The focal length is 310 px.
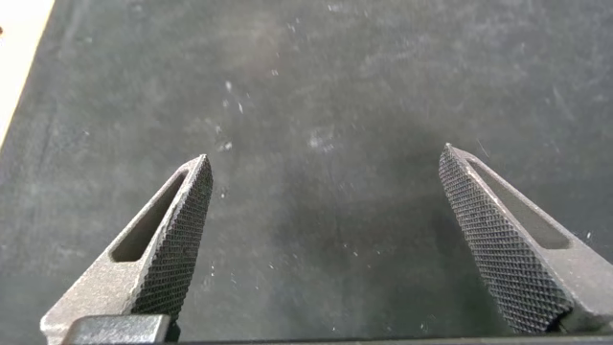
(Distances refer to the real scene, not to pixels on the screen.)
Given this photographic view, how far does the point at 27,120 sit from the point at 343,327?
0.328 meters

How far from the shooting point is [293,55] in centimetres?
27.7

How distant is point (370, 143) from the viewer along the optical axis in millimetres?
229

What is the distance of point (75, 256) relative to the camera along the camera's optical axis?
0.221 metres

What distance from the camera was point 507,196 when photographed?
9.1 cm

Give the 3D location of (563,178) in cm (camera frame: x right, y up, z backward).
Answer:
(17.4, -0.5, -20.2)

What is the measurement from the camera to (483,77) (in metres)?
0.243

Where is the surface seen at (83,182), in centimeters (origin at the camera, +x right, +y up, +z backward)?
(-17.5, -0.9, -24.7)

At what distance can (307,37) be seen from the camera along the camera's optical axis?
28.4 cm

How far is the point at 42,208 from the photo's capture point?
0.794ft

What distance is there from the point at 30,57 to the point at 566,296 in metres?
0.448

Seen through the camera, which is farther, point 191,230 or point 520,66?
point 520,66

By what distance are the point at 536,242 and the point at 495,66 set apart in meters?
0.221

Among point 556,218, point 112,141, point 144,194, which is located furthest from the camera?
point 112,141

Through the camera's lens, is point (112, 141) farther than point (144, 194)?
Yes

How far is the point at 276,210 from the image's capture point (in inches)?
8.53

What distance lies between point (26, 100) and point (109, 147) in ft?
0.391

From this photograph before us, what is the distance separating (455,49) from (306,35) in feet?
0.426

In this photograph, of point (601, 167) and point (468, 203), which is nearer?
point (468, 203)

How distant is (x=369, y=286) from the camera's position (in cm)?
18.9

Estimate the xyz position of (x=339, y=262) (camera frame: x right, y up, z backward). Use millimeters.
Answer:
(25, -58, -197)

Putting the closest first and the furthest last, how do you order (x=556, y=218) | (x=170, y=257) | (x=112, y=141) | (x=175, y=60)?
(x=170, y=257) < (x=556, y=218) < (x=112, y=141) < (x=175, y=60)

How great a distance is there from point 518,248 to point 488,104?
0.620 feet
